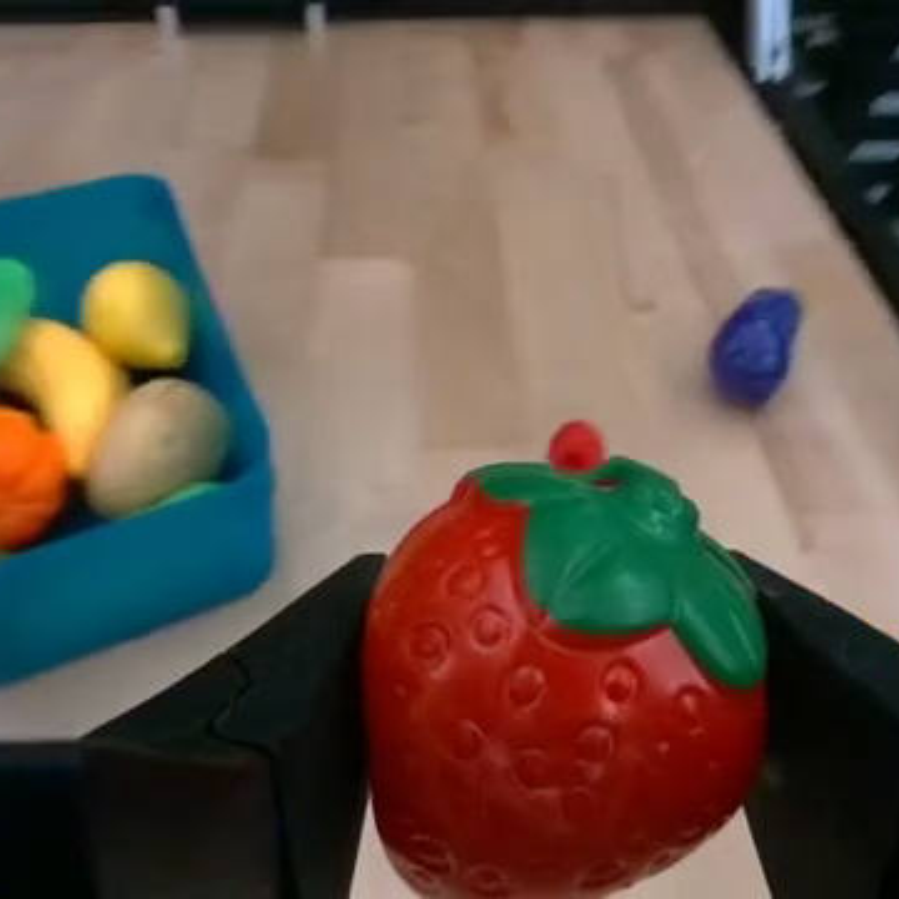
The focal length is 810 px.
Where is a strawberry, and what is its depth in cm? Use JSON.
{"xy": [568, 675], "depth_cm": 7.1}
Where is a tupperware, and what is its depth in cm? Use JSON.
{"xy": [46, 600], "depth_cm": 22.9}
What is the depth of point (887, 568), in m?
0.290
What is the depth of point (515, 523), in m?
0.078
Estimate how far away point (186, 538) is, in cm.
24.0
